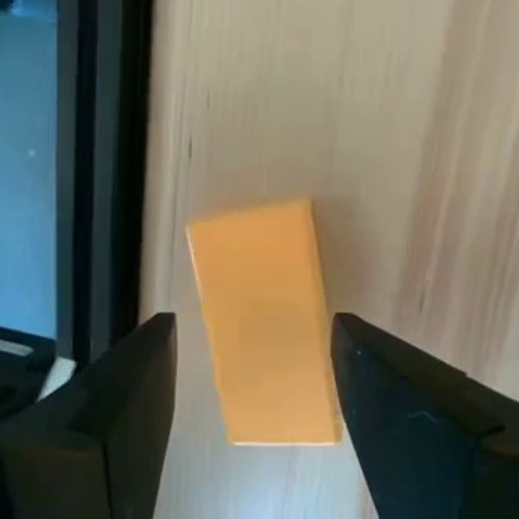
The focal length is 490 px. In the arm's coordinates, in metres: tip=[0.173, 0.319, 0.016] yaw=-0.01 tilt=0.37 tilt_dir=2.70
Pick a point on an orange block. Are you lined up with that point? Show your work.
Orange block: pixel (258, 323)
Going straight down, the gripper lands at: (270, 318)
Error right in the image: about -0.003 m
Error up in the image: about -0.001 m
Image right, in the arm's axes = (cos(yaw), sin(yaw)) = (cos(-0.01), sin(-0.01)) = (1.000, -0.010)
Image up, in the arm's axes = (-sin(yaw), cos(yaw)) = (0.010, 1.000)
Move = error right * image right + error up * image up = -0.003 * (1.000, -0.010) + (-0.001) * (0.010, 1.000) = (-0.003, -0.001) m
New position = tip + move = (0.173, 0.319) + (-0.003, -0.001) = (0.170, 0.318) m
Distance to move = sqrt((-0.003)^2 + (-0.001)^2) = 0.003 m
Lined up (within 0.02 m)? 0.003 < 0.02, so yes
